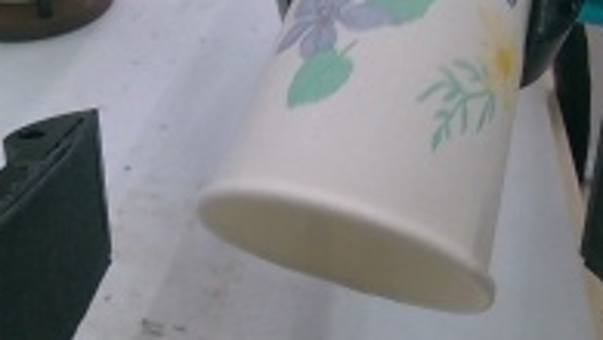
Comparing pixel 483,289 and pixel 143,295, the more distant object is pixel 143,295.
The distance between the camera and the cup at pixel 391,66 comes out to 12 cm.
Pixel 381,255 appears at a camera distance of 12 cm.
